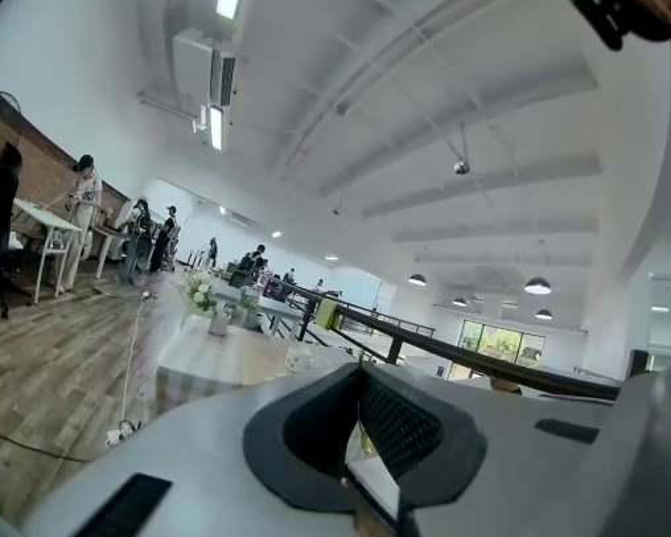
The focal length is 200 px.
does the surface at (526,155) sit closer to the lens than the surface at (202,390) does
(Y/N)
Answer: N
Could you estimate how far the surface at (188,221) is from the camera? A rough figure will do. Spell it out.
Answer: four hundred seventy-three centimetres
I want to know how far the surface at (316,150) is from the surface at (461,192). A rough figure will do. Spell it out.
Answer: two hundred eighty-six centimetres
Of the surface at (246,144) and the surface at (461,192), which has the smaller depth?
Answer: the surface at (461,192)
